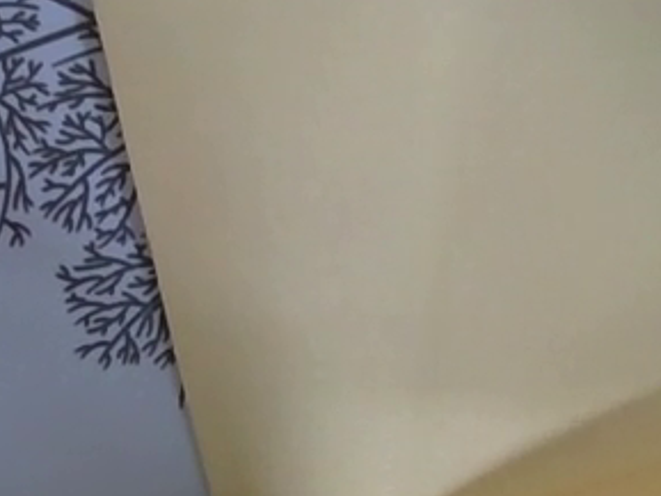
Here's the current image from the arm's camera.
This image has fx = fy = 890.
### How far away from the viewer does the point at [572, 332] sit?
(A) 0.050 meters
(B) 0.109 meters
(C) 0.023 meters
(B)

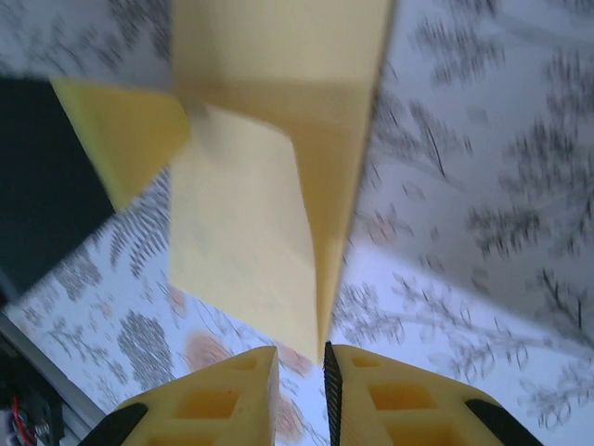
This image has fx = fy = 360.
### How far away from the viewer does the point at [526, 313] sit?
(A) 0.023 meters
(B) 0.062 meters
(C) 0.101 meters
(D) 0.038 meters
(C)

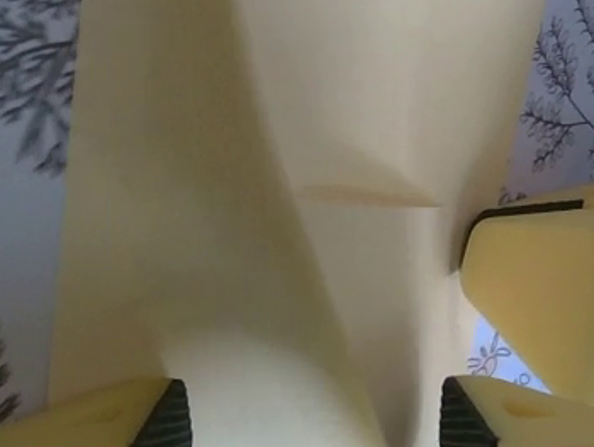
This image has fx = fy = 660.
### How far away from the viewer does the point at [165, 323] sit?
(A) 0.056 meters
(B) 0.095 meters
(B)

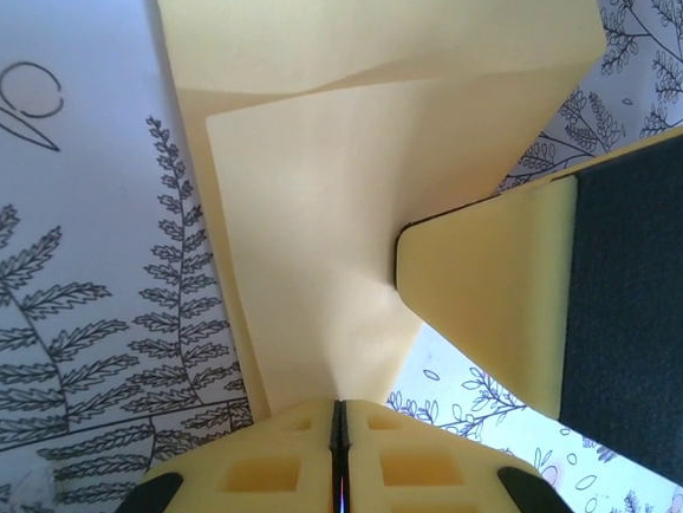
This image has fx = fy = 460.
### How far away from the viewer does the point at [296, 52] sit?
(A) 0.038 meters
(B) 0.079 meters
(B)

